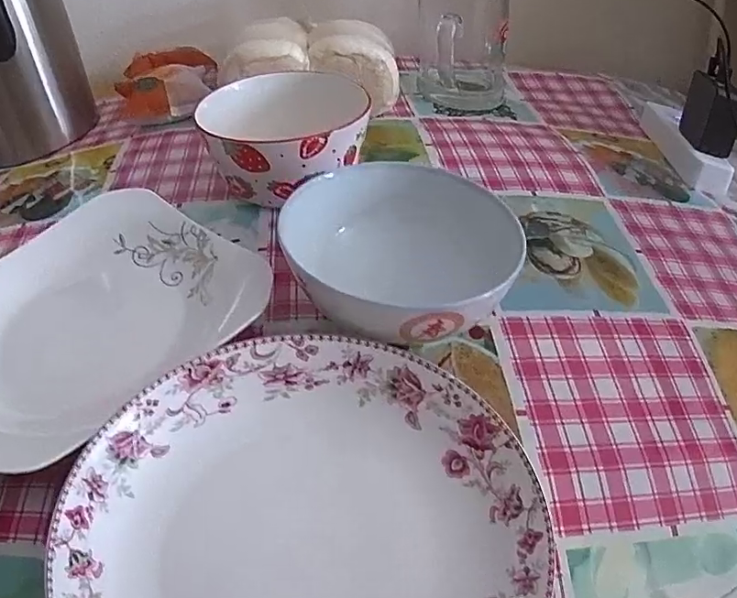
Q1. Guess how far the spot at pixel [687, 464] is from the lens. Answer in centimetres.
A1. 23.3

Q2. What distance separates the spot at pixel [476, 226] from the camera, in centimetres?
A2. 29.2

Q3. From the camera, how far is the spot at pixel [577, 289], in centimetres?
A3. 31.8

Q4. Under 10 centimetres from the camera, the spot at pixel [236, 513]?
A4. No

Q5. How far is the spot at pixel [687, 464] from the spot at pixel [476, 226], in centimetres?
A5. 15.7

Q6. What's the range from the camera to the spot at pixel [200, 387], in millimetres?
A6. 226

